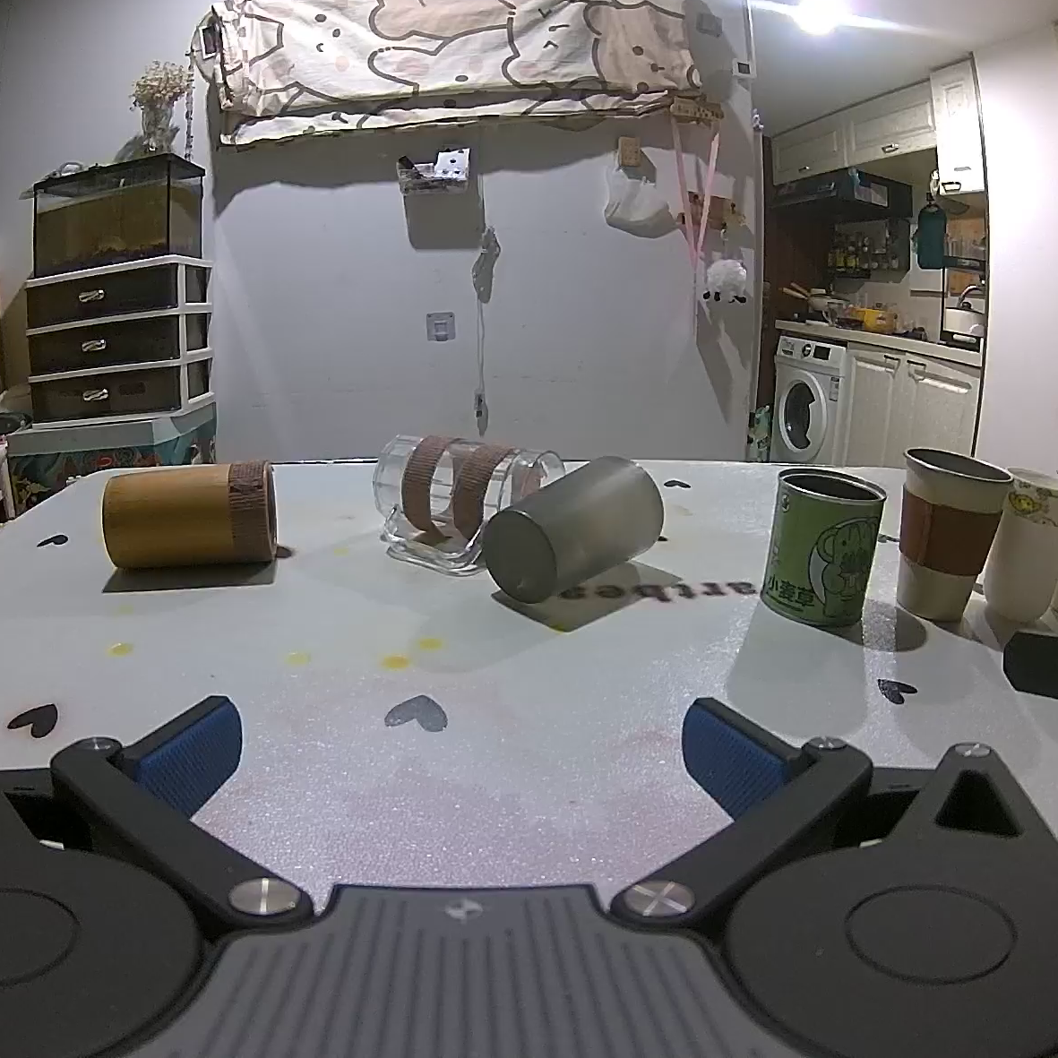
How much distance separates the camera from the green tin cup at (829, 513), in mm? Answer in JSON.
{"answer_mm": 346}
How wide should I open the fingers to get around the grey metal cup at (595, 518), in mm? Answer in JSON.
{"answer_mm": 61}
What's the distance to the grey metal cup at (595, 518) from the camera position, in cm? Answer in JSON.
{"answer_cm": 40.1}
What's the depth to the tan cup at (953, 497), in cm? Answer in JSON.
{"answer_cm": 32.8}
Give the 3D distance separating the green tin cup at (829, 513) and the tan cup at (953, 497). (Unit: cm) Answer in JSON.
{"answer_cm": 9.1}
